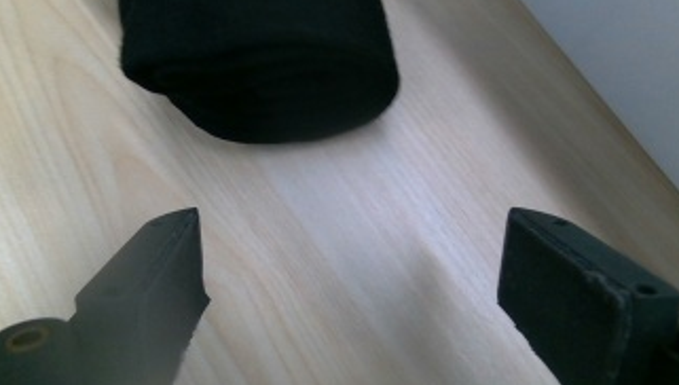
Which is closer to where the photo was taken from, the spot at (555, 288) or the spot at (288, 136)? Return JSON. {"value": "spot at (555, 288)"}
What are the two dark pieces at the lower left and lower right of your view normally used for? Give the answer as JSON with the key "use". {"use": "gripping and holding objects"}
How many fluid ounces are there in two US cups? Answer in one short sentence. Two US cups hold 16 US fluid ounces.
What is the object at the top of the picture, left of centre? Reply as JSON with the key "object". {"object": "folded or rolled black cloth item, possibly a sock"}
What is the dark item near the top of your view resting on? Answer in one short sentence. It is resting on a light surface with wood grain.
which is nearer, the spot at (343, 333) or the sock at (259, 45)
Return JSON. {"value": "sock at (259, 45)"}
